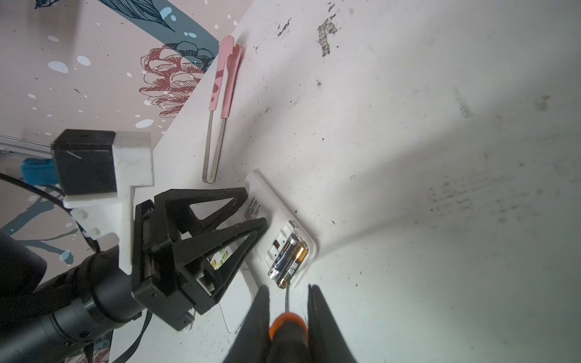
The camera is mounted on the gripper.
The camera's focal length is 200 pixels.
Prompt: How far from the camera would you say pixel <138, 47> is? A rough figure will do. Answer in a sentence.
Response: The camera is separated from pixel <138, 47> by 0.46 metres.

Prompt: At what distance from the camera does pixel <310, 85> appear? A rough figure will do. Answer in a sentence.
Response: The image puts pixel <310, 85> at a depth of 0.23 metres.

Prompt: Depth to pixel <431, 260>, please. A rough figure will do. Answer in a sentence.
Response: Measured from the camera, pixel <431, 260> is 0.13 metres away.

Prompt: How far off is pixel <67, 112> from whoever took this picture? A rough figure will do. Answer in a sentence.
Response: Relative to the camera, pixel <67, 112> sits at a depth of 0.57 metres.

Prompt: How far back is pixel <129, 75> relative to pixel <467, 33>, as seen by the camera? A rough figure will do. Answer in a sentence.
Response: The camera's distance to pixel <129, 75> is greater than its distance to pixel <467, 33> by 0.37 metres.

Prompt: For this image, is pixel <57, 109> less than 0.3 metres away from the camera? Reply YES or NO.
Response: NO

